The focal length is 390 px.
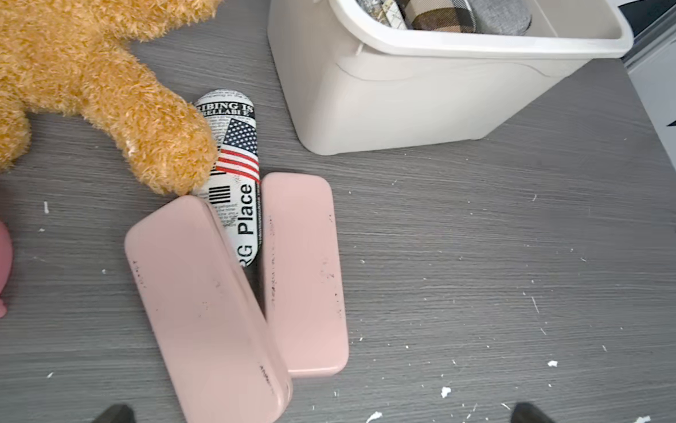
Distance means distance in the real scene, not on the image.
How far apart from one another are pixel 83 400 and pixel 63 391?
15mm

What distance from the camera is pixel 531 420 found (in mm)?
89

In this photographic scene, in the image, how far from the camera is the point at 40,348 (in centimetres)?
25.5

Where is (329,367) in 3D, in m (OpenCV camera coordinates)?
(-0.007, 0.112, 0.294)

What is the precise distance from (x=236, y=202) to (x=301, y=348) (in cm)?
12.0

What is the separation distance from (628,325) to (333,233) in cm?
39.4

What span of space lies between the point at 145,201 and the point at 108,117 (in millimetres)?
73

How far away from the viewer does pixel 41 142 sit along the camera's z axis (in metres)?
0.308

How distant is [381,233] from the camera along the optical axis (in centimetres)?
40.1

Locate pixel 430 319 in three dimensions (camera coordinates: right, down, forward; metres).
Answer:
(0.089, 0.098, 0.382)

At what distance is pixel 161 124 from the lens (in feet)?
0.906

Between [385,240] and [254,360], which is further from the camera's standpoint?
[385,240]

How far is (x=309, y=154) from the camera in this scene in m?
0.405

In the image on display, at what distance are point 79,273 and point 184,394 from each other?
0.124m

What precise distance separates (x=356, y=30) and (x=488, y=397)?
0.326 meters

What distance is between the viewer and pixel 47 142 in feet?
1.018

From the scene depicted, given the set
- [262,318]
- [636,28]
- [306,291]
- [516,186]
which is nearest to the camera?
[262,318]

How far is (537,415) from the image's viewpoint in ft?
0.296

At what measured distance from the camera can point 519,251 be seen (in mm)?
464

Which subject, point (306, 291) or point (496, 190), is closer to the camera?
point (306, 291)

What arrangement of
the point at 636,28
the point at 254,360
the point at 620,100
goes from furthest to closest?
the point at 636,28
the point at 620,100
the point at 254,360

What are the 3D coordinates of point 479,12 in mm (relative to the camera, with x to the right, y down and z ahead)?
(131, -174, 369)

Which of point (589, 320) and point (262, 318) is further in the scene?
point (589, 320)
